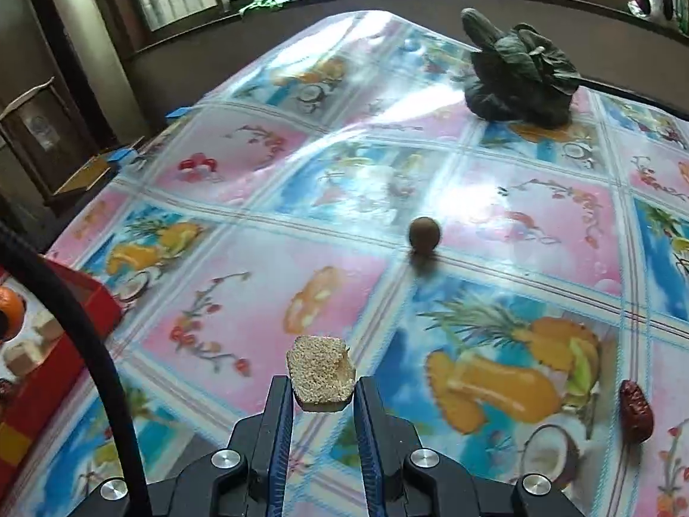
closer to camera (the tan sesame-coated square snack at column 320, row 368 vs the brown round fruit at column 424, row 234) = tan sesame-coated square snack
